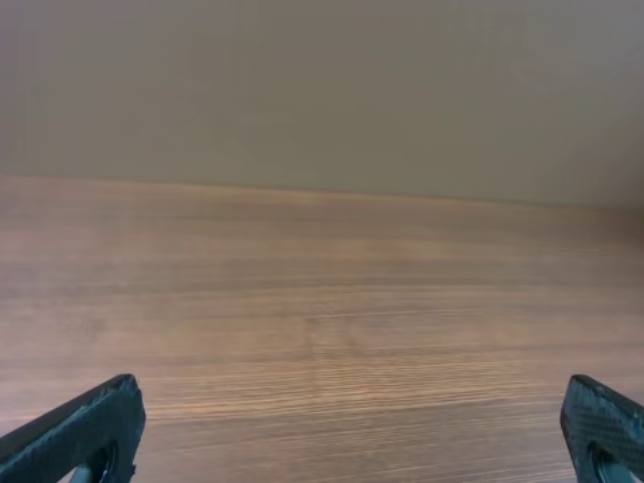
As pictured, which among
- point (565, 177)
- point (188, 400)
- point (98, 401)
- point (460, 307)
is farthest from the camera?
point (565, 177)

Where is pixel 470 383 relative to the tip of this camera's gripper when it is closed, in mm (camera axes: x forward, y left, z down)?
(242, -112, 79)

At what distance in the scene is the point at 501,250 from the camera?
0.540m

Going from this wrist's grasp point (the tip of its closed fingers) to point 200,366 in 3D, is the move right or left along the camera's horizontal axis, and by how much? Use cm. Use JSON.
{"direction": "left", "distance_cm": 9.5}

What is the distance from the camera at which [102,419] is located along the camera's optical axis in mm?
83

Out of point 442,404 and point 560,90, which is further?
point 560,90

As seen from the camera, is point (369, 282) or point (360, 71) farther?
point (360, 71)

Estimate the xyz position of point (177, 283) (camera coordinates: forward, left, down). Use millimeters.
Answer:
(409, 131, 39)

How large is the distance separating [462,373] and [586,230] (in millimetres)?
424

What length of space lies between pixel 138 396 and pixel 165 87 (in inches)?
19.85

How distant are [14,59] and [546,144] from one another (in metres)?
0.693

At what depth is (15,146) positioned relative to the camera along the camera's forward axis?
0.545 metres

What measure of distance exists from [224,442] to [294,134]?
0.406 metres

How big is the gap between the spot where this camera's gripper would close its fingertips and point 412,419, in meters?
0.234

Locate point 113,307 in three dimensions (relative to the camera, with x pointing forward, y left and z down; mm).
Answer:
(371, 171, 55)

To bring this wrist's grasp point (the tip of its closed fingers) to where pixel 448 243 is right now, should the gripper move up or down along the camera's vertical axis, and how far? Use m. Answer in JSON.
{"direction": "up", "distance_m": 0.032}

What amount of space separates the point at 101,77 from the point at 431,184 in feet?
1.473

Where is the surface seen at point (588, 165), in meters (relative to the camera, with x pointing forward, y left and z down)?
(0.667, -0.430, -0.123)

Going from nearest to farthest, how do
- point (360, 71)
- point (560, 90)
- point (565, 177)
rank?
point (360, 71), point (560, 90), point (565, 177)

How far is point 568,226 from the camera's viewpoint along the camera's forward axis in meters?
0.631

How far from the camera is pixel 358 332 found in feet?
1.236

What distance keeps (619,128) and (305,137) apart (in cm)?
48.9

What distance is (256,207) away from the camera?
1.841ft

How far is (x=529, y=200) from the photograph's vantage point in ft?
2.257

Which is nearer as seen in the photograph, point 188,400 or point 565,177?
point 188,400

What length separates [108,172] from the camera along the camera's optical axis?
57.6 centimetres

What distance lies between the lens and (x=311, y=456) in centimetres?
27.1
